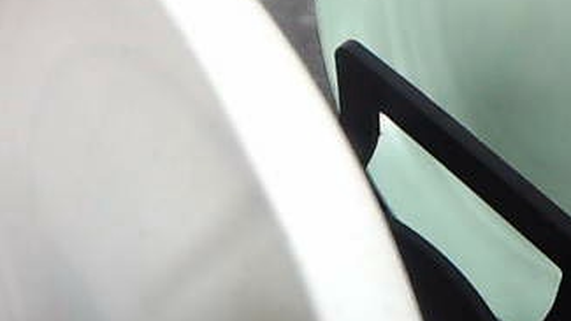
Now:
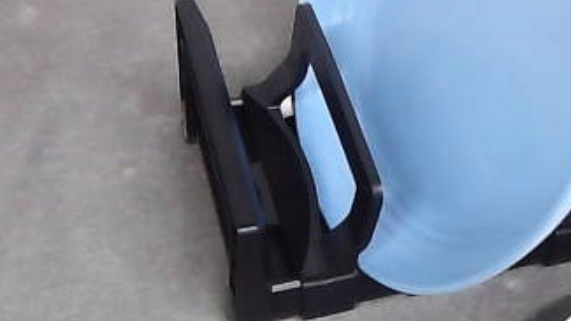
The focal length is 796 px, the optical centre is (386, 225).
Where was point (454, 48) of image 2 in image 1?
out of view
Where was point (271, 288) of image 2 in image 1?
out of view
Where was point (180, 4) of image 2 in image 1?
out of view
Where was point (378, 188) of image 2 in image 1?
out of view
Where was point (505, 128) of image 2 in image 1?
out of view
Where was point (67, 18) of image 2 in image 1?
out of view
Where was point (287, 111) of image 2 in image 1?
out of view
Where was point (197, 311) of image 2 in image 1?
out of view
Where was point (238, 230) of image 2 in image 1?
out of view
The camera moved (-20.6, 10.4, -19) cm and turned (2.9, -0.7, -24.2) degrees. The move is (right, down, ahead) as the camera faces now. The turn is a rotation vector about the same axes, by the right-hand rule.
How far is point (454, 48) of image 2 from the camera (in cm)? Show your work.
Match in image 1: out of view, so can't triangulate
Depth by eye ≈ 32.8 cm
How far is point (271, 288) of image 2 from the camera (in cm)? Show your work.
Match in image 1: out of view, so can't triangulate
Depth by eye ≈ 33.0 cm
